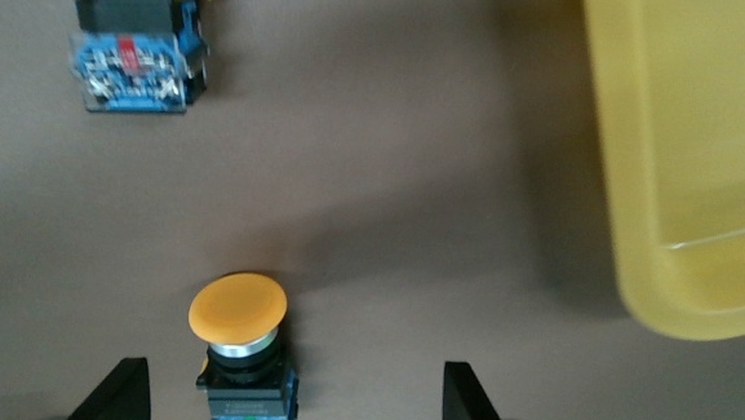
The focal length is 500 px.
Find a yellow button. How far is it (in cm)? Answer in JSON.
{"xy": [242, 305], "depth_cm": 19.8}
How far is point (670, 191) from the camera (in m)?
0.192
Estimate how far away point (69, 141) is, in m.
0.194
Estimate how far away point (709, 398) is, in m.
0.234
